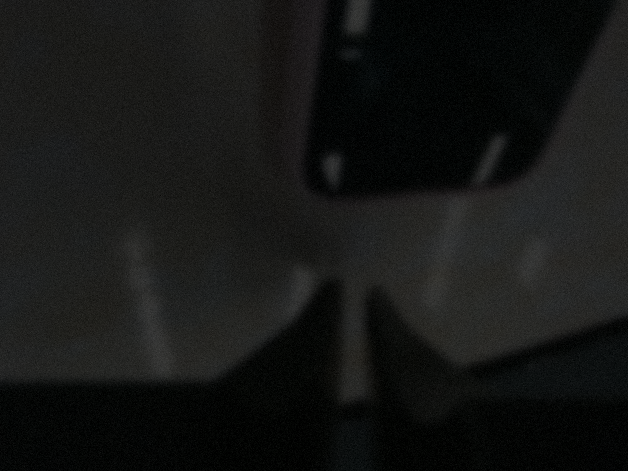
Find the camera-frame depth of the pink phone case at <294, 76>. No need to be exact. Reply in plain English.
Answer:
The pink phone case at <294, 76> lies at roughly 0.11 metres from the camera.
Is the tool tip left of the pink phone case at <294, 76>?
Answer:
no
